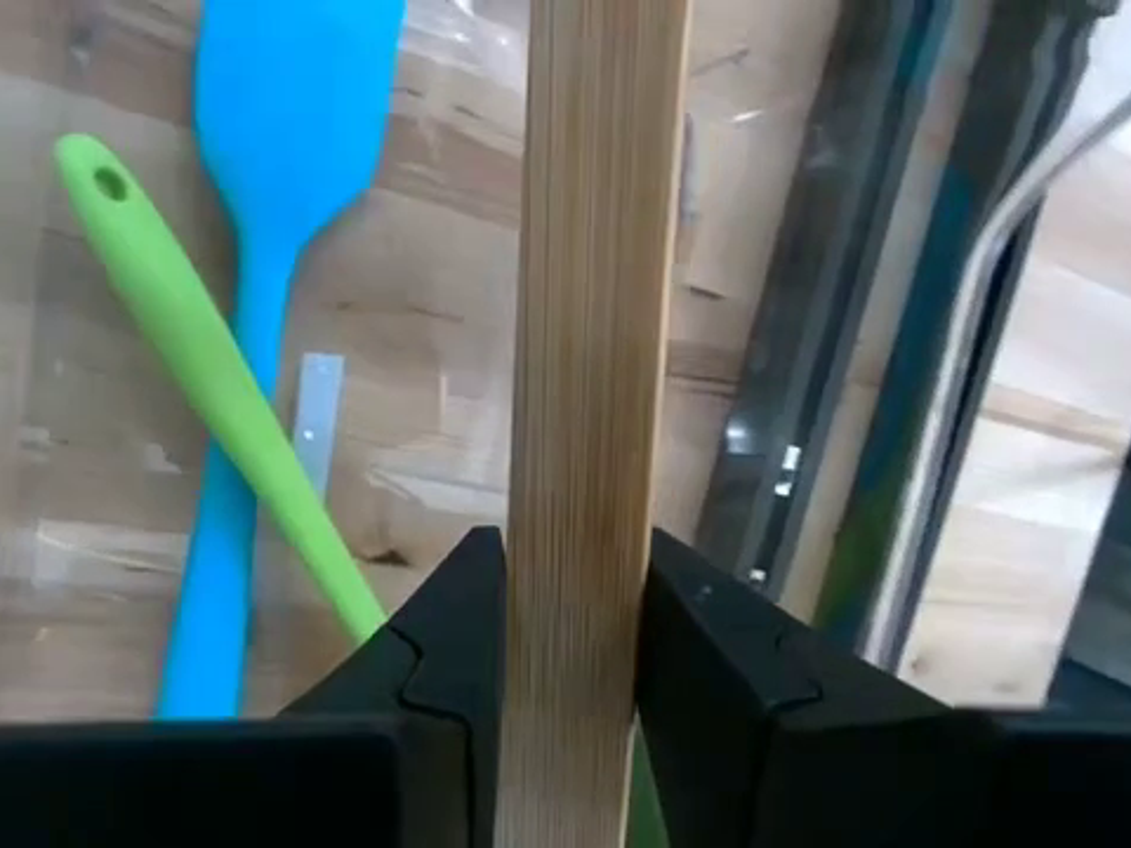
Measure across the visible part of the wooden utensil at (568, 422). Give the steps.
Physical size ~ 1.6 cm
Opposite edges: (511, 419), (657, 427)
Size in pixels = sqrt((657 - 511)**2 + (427 - 419)**2) = 146 px
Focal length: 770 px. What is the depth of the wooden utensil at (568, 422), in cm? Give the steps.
Distance = focal length * physical size / size in pixels = 770 * 1.6 / 146 = 8.4 cm
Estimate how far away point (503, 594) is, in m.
0.083
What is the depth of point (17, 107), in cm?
15.0
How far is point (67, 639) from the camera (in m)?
0.175
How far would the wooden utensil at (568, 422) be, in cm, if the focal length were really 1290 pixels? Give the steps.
Distance = focal length * physical size / size in pixels = 1290 * 1.6 / 146 = 14.1 cm
